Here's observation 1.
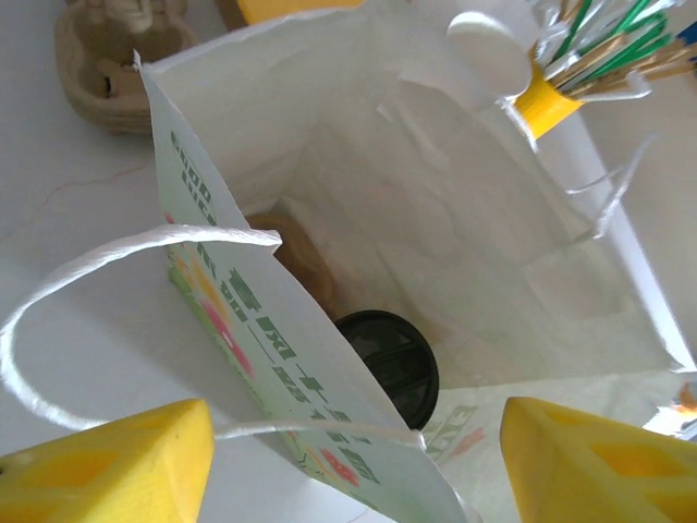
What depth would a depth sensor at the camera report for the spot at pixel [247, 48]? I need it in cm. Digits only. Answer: 17.7
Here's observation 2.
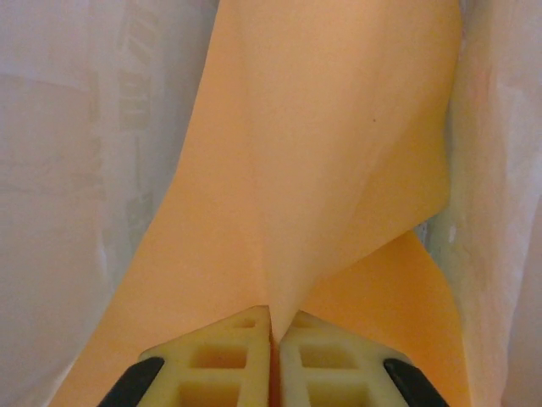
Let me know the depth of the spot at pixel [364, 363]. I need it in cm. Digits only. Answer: 6.3
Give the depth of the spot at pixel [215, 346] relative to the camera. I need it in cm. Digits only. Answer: 7.2
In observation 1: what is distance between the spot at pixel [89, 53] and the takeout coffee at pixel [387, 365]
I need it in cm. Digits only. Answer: 34.0
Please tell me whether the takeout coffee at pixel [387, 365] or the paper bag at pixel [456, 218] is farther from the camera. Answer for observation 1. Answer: takeout coffee
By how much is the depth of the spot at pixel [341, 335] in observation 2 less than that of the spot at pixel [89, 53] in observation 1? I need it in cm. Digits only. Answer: 27.1
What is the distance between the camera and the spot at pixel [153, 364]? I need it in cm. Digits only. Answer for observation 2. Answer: 6.2
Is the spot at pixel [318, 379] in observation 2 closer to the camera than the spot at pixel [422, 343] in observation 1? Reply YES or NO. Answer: YES
